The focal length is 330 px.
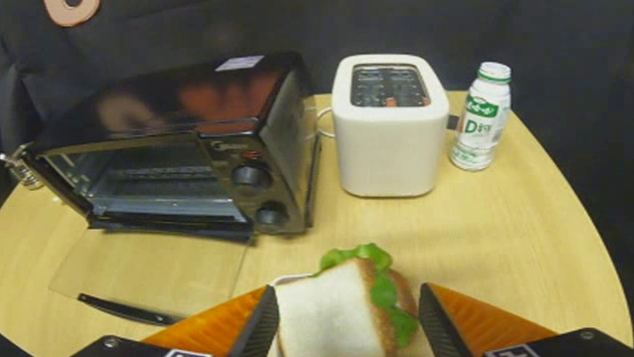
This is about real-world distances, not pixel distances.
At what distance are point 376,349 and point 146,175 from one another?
1.331 ft

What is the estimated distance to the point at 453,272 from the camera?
0.302 metres

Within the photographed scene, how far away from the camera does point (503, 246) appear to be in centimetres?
31.4

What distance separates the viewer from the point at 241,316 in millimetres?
117

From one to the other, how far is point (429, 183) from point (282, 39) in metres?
0.471

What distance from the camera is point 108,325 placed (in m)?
0.308

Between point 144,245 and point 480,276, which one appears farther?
point 144,245

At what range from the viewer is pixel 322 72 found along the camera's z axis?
0.654m

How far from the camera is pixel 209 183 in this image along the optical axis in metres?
0.408

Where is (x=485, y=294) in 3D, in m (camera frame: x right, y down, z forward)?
(0.166, 0.135, 0.275)

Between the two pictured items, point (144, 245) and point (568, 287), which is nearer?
point (568, 287)

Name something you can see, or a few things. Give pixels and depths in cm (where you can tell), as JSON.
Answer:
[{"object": "round wooden table", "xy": [528, 238], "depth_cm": 31.5}, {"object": "green label", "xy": [483, 106], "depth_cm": 33.0}, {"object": "black toaster oven", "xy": [179, 148]}, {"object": "white pop-up toaster", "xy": [390, 136], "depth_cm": 31.0}]

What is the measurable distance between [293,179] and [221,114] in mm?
94

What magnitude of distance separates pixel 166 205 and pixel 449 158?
1.288ft

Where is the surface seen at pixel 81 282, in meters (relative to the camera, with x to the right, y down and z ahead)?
(-0.343, 0.168, 0.354)

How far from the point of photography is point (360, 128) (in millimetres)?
306

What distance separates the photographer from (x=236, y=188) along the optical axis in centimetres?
28.3
